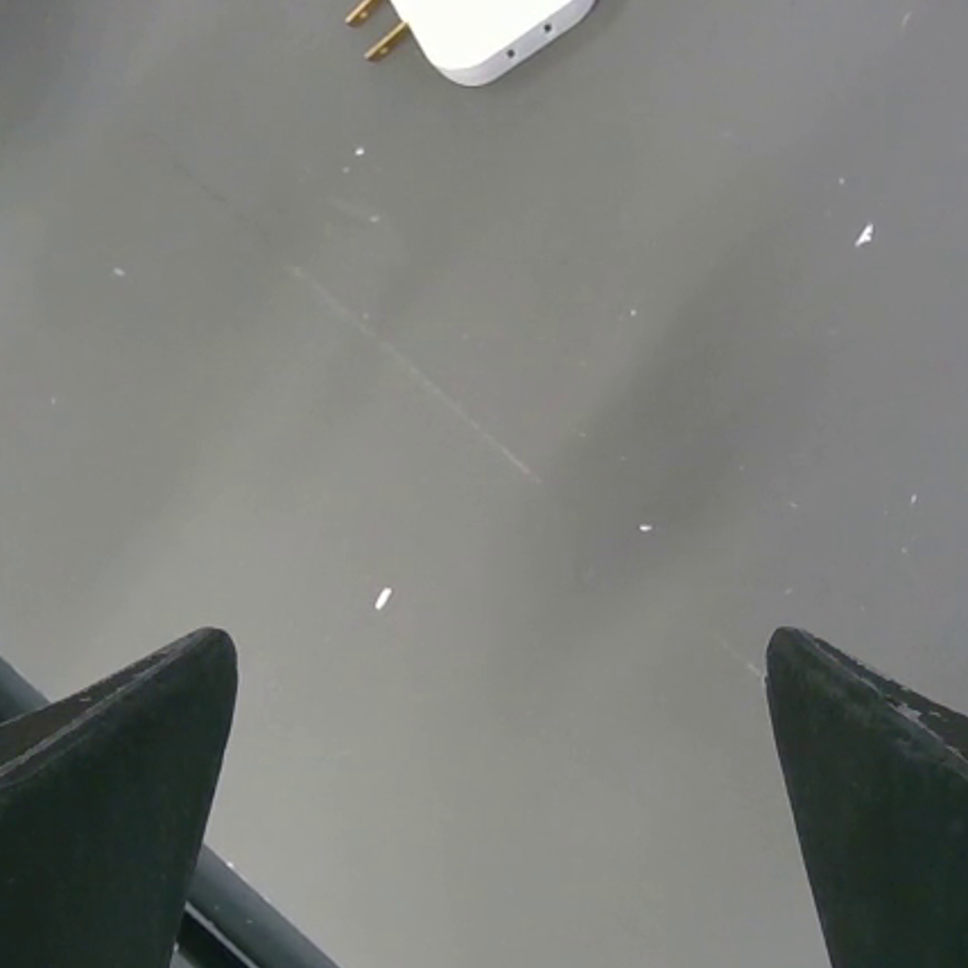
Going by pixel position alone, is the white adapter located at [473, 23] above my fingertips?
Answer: Yes.
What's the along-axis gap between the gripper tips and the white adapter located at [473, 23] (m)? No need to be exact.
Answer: 0.19 m.
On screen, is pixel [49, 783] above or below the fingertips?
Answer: Below.
